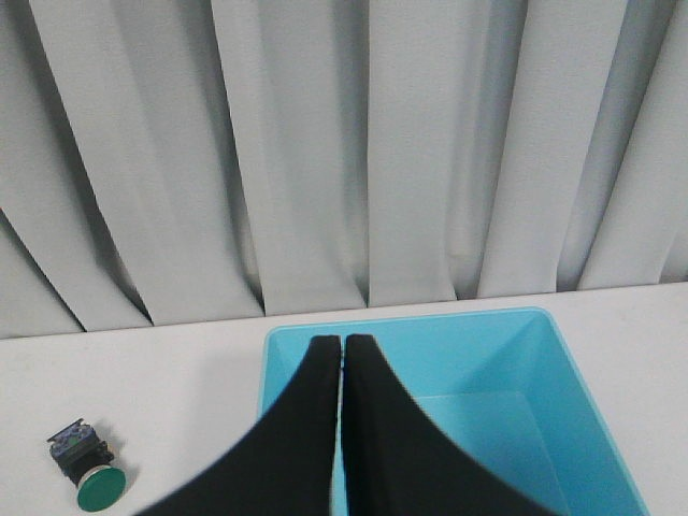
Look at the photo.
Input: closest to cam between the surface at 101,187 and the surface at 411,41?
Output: The surface at 411,41
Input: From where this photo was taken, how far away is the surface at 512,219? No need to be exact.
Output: 52 centimeters
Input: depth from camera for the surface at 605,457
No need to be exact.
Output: 35 centimeters
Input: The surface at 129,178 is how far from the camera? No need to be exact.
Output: 45 centimeters
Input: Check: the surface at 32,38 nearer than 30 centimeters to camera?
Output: No
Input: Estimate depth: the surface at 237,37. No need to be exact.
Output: 38 centimeters
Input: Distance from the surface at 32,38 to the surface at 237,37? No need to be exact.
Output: 16 centimeters
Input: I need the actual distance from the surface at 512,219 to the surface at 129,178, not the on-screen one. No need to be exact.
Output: 35 centimeters
